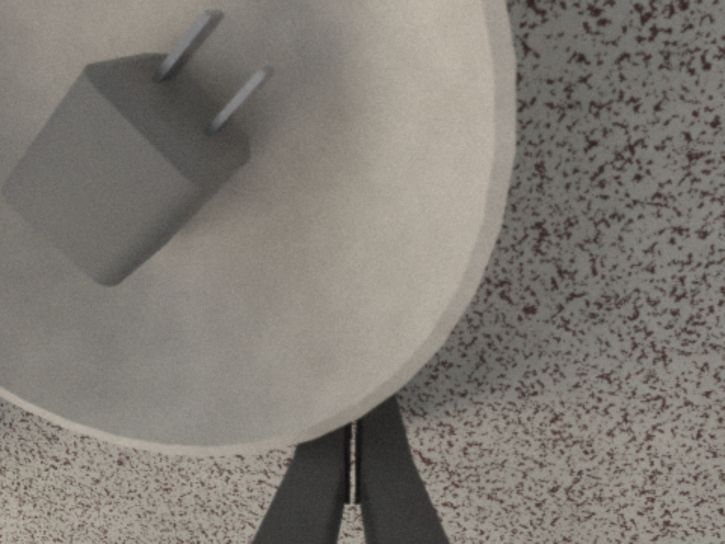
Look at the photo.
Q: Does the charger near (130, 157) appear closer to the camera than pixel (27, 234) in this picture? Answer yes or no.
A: yes
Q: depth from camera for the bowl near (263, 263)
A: Its depth is about 0.129 m.
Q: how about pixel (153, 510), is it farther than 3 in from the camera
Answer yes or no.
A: yes
